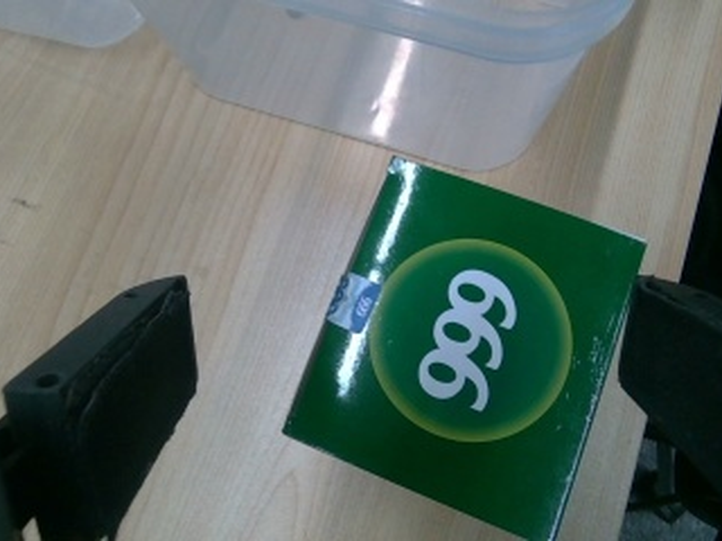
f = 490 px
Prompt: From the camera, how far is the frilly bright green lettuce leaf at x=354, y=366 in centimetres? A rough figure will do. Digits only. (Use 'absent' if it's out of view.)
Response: absent

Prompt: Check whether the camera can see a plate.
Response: no

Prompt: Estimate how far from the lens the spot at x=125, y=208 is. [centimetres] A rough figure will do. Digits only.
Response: 23

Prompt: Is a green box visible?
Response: yes

